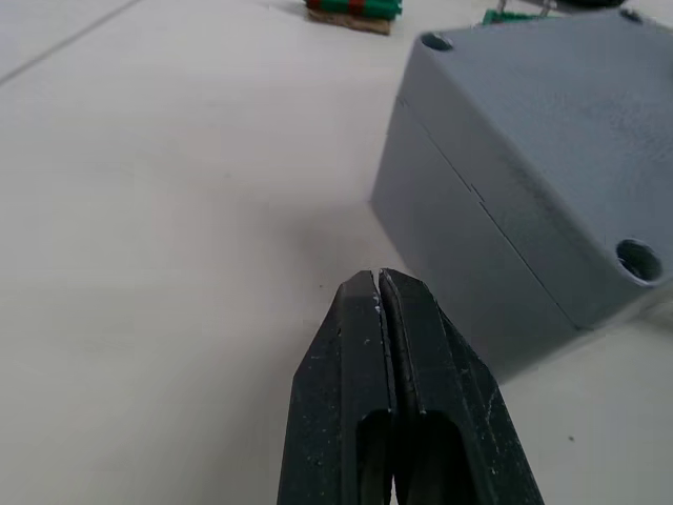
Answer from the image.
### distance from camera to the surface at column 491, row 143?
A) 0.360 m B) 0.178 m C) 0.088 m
C

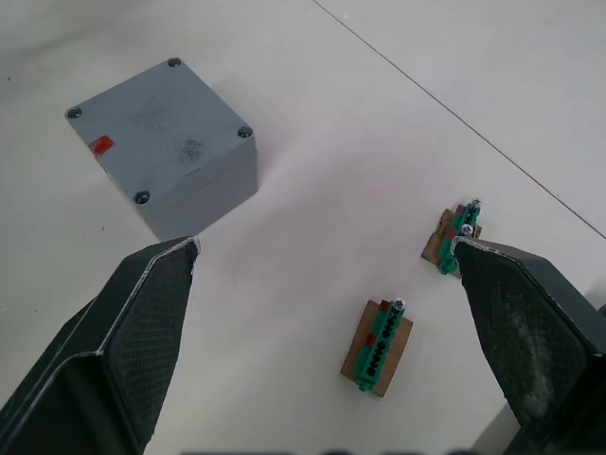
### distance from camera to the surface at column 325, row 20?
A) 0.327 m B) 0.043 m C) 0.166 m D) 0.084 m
A

